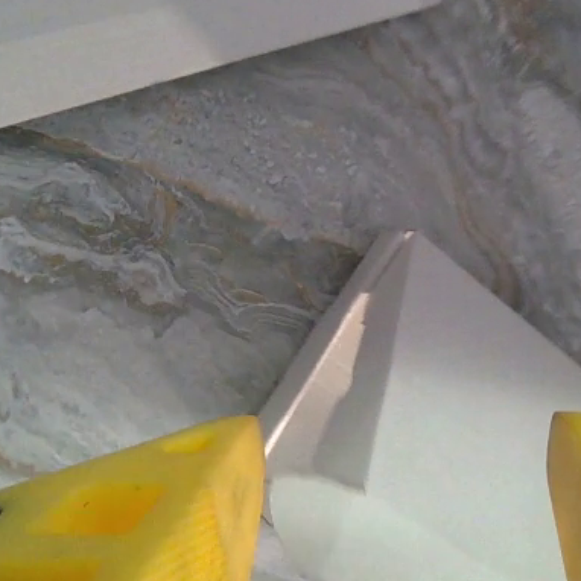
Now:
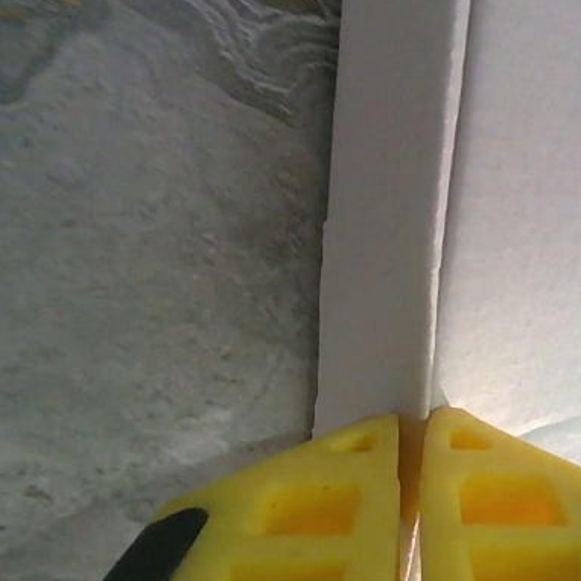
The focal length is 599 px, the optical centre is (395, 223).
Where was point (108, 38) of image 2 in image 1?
[188, 318]
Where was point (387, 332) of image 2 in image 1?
[266, 422]
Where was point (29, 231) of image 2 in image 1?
[158, 377]
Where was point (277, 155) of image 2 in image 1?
[244, 353]
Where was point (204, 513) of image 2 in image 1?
on the gripper
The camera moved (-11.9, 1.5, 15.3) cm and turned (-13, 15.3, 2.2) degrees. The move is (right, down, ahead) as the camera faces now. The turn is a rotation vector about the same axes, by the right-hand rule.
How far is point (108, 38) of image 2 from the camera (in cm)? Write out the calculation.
Match in image 1: (188, 318)
Lens distortion: small
Corrected for the turn = (188, 318) rotated by (13, -15.3, -2.2) degrees = (-9, 196)
Shift in y = 196 - 38 = 158 px
Pixels from centre = 196 - 223 = -27 px
Depth = (focal length * move down - pixels from centre * move ahead) / shift = (599 * 1.5 - (-27) * 15.3) / 158 = (898.5 - (-413.1)) / 158 = 1311.6 / 158 = 8.3 cm
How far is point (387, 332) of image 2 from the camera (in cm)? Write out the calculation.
Match in image 1: (266, 422)
Lens distortion: small
Corrected for the turn = (266, 422) rotated by (13, -15.3, -2.2) degrees = (101, 299)
Shift in x = 101 - 387 = -286 px
Pixels from centre = 101 - 395 = -294 px
Depth = (focal length * move right - pixels from centre * move ahead) / shift = (599 * (-11.9) - (-294) * 15.3) / (-286) = (-7128.1 - (-4498.2)) / (-286) = -2629.9 / (-286) = 9.2 cm
